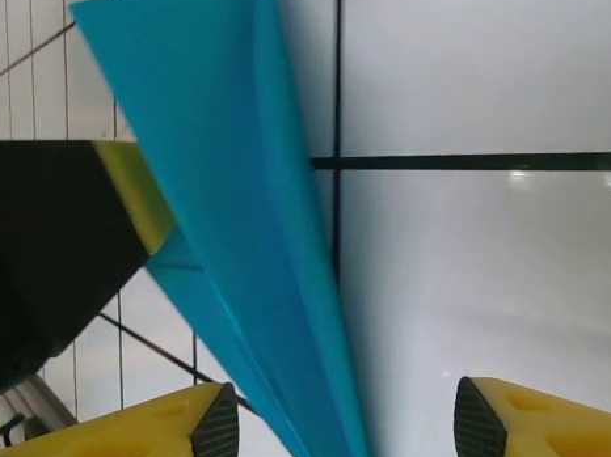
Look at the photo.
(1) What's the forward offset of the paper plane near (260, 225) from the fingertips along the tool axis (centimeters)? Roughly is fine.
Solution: 7 centimeters or so.
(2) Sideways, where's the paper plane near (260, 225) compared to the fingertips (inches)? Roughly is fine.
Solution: Best guess: 1 inch left.
